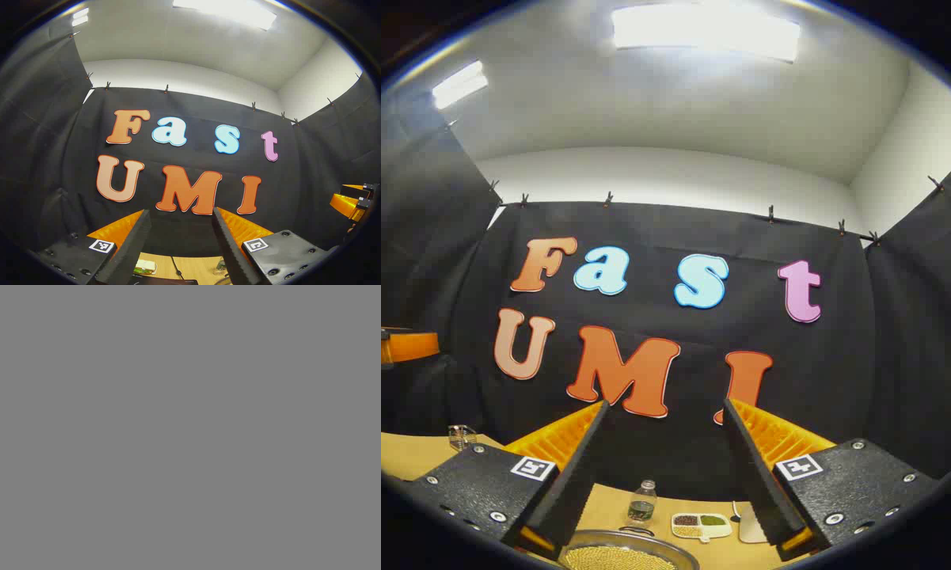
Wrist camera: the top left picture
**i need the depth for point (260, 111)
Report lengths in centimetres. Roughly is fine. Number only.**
119

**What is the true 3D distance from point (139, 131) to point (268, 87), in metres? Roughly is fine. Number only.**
3.19

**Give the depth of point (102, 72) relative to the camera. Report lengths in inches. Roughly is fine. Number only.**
78

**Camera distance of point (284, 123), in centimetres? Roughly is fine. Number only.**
103

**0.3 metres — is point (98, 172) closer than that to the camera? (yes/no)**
no

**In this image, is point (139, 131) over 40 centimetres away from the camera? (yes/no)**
yes

